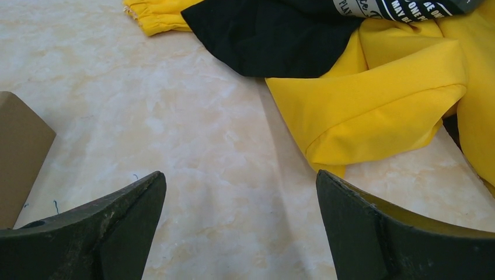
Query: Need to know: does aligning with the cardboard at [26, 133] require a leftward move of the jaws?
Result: yep
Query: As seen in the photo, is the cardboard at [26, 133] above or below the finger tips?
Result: above
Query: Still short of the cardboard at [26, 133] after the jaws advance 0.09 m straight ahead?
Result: nope
